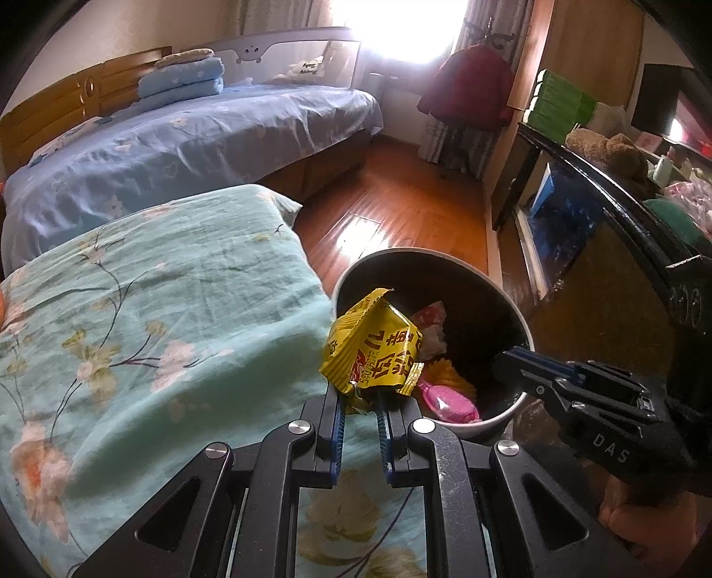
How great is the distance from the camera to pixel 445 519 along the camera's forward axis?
43 millimetres

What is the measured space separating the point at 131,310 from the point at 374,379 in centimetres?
19.9

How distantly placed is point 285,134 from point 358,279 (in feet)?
2.30

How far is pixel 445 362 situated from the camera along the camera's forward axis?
10.67 inches

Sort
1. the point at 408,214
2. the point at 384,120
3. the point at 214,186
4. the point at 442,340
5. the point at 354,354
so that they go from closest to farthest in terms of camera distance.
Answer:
the point at 354,354 < the point at 442,340 < the point at 214,186 < the point at 408,214 < the point at 384,120

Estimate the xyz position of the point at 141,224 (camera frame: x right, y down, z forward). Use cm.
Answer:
(-24.7, -9.1, 22.6)

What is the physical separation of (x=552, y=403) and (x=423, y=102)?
2.14 meters

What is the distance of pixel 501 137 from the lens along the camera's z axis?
55.17 inches

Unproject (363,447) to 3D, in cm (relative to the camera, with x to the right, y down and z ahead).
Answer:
(0.1, 7.6, 13.2)

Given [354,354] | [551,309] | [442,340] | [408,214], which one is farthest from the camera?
[408,214]

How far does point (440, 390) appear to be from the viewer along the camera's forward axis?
0.24 meters

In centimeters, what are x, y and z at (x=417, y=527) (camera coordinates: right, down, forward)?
(2.9, 11.6, 10.5)

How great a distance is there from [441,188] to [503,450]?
6.017 ft

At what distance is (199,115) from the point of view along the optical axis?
17.61 inches

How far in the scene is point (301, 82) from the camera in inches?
51.37

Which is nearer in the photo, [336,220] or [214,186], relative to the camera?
[214,186]

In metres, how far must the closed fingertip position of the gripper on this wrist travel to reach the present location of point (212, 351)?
0.10

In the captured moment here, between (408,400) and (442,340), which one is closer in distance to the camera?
(408,400)

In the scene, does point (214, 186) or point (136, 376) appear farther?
point (214, 186)

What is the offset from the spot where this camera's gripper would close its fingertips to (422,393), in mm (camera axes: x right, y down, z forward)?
(57, 47, 110)

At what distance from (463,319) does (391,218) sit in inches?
39.46

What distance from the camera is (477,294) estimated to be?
0.30 metres

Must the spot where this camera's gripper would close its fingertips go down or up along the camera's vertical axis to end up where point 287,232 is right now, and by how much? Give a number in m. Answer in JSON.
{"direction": "up", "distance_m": 0.106}

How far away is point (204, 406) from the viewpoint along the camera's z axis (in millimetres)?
129

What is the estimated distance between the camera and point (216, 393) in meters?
0.13

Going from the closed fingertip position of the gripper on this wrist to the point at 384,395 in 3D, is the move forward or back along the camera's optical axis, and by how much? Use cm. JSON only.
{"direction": "back", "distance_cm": 3.7}

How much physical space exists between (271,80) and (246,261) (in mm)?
1983
